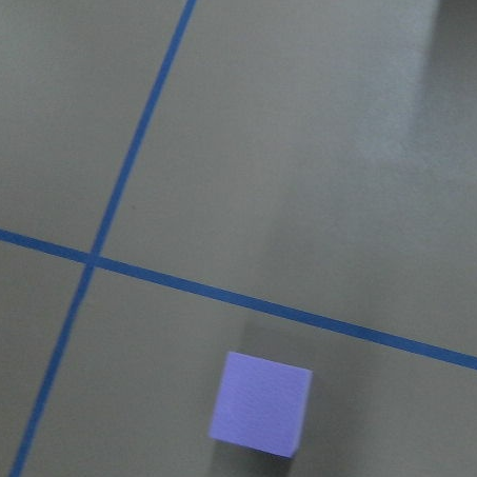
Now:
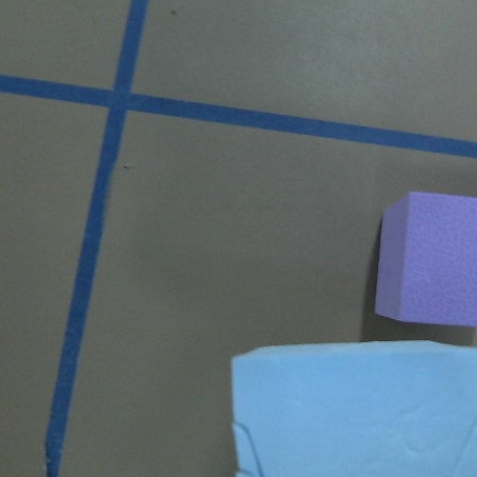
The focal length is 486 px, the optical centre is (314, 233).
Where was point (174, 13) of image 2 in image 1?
[137, 209]
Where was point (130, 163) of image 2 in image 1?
[89, 301]
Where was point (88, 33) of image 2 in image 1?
[84, 217]
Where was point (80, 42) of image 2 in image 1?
[78, 222]
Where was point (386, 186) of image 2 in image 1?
[249, 338]
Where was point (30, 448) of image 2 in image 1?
out of view
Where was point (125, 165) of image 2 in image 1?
[87, 302]
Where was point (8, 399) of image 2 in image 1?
out of view
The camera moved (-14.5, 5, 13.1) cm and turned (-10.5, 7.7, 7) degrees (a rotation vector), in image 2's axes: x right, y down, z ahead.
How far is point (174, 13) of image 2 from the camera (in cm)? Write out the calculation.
In image 1: (137, 209)
Lens distortion: small
With the camera's turn undone = (137, 209) rotated by (10.5, -7.7, -7) degrees = (46, 142)
Disparity in y = 142 − 13 = 129 px
Pixels from centre = 142 − 233 = -91 px
Depth = (focal length × move down − pixels from centre × move ahead) / disparity = (486 × 5 − (-91) × 13.1) / 129 = (2430 − (-1192.1)) / 129 = 3622.1 / 129 = 28.1 cm
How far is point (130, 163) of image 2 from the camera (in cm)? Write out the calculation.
In image 1: (89, 301)
Lens distortion: small
With the camera's turn undone = (89, 301) rotated by (10.5, -7.7, -7) degrees = (13, 246)
Disparity in x = 13 − 130 = -117 px
Pixels from centre = 13 − 314 = -301 px
Depth = (focal length × move right − pixels from centre × move ahead) / disparity = (486 × (-14.5) − (-301) × 13.1) / (-117) = (-7047 − (-3943.1)) / (-117) = -3103.9 / (-117) = 26.5 cm
